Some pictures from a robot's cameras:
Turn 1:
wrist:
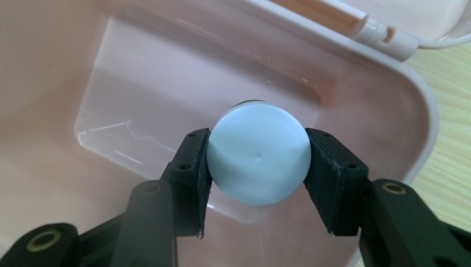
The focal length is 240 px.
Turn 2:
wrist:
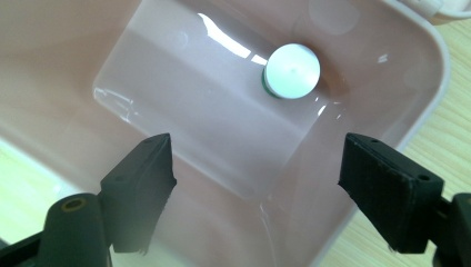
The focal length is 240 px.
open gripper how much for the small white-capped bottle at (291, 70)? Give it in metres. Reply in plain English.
I'd estimate 0.041m.

